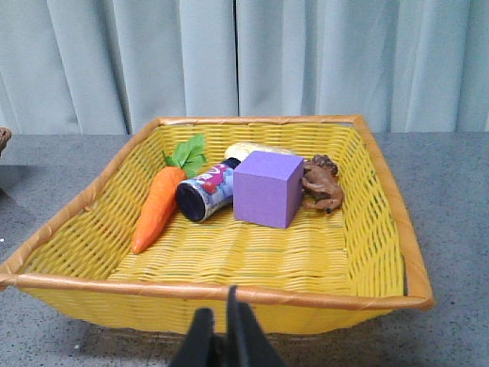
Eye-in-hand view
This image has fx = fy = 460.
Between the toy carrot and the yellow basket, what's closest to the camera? yellow basket
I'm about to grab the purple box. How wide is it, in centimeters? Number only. 7.7
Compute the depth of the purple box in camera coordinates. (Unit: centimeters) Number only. 47.3
